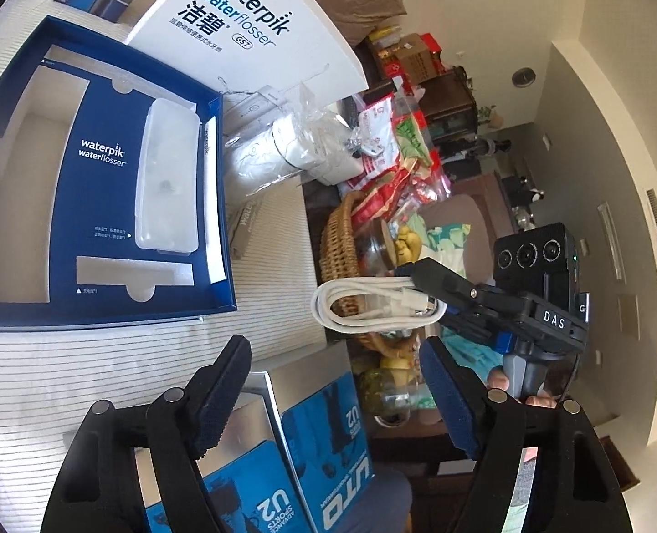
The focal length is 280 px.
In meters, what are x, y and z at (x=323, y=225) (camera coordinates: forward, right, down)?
(0.531, -0.009, -0.078)

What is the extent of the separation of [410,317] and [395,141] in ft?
1.441

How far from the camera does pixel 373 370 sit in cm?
49.9

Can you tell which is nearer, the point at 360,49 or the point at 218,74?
the point at 218,74

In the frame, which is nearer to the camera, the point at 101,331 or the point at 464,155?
the point at 101,331

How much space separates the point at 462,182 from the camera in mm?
1839

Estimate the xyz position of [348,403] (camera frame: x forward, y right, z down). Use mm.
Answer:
(332, 25, 179)

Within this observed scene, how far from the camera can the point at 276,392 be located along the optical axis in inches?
9.22

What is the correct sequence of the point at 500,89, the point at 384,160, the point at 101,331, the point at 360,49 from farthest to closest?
the point at 500,89 > the point at 360,49 > the point at 384,160 > the point at 101,331

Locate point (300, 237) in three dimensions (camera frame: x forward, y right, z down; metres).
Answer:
(0.443, -0.045, -0.046)

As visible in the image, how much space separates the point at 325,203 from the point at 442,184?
1.070ft

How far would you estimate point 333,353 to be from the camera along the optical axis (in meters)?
0.341

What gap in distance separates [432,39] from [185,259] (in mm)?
2379

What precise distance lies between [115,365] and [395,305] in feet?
0.683

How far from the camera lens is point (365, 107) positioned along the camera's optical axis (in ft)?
1.881

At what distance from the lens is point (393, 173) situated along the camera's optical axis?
0.499 meters

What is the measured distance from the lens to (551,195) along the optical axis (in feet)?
9.539

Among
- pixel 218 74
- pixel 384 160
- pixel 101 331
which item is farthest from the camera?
pixel 384 160

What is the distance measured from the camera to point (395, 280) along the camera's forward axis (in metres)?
0.156

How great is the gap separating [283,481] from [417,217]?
4.166ft

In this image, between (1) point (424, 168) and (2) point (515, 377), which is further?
(1) point (424, 168)

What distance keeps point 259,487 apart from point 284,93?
0.354m

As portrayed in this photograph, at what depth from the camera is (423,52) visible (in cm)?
155.2
